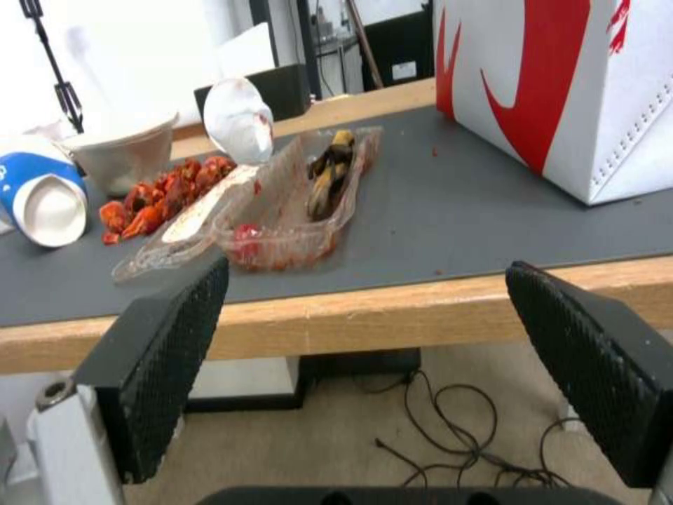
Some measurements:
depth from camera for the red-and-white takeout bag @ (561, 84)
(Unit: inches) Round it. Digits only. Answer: 8
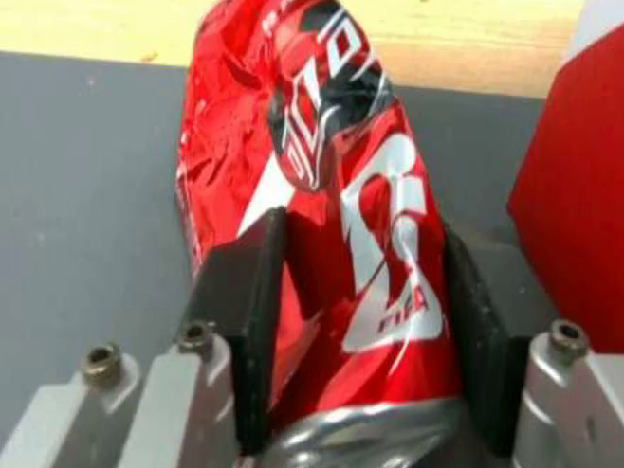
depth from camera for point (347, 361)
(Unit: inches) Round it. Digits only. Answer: 4
